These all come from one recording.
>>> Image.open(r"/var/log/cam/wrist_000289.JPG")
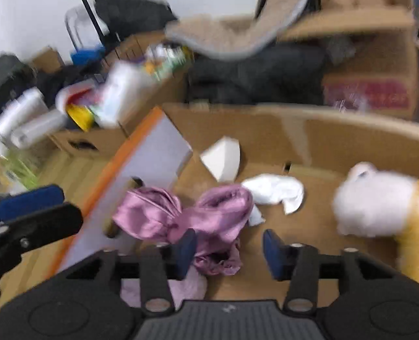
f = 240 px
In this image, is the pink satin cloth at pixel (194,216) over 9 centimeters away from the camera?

Yes.

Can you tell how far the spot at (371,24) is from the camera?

19.6 centimeters.

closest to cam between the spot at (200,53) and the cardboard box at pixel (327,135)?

The cardboard box at pixel (327,135).

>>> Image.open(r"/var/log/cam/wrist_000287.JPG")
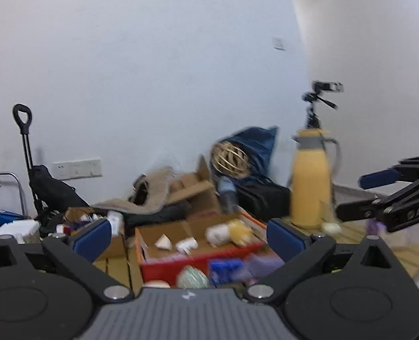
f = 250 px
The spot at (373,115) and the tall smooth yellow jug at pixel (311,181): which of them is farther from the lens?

The spot at (373,115).

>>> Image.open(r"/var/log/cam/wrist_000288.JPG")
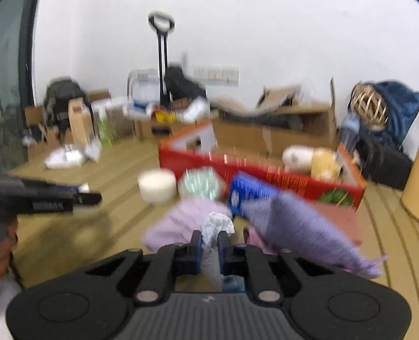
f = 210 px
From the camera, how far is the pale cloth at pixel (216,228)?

14.3 centimeters.

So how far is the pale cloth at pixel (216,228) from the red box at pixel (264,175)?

14.8 centimeters.

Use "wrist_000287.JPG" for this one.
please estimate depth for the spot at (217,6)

126.0 centimeters.

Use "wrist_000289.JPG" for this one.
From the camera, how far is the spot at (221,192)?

19.1 centimeters.

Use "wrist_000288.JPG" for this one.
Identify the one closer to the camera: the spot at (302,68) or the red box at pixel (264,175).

The red box at pixel (264,175).

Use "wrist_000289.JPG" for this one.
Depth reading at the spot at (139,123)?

28.9 centimeters.

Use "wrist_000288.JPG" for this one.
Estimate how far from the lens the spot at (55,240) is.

21.4 centimeters.

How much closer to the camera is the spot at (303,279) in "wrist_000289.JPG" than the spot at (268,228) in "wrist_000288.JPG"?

8.3 centimeters.

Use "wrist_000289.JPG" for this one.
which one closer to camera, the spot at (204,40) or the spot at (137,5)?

The spot at (204,40).

